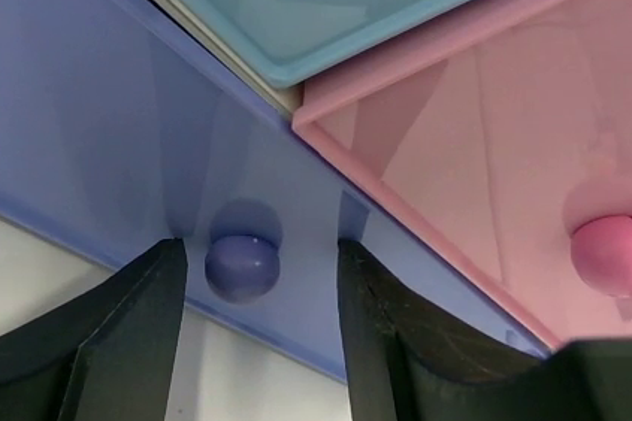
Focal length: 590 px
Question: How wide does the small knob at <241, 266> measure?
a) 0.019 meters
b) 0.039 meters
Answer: a) 0.019 meters

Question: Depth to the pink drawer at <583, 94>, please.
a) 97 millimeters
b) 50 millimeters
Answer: a) 97 millimeters

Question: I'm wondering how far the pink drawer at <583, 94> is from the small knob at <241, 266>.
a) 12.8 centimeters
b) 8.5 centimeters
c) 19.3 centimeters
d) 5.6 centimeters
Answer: b) 8.5 centimeters

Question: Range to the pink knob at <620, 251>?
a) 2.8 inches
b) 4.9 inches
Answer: b) 4.9 inches

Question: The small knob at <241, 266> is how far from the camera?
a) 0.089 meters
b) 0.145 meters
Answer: b) 0.145 meters

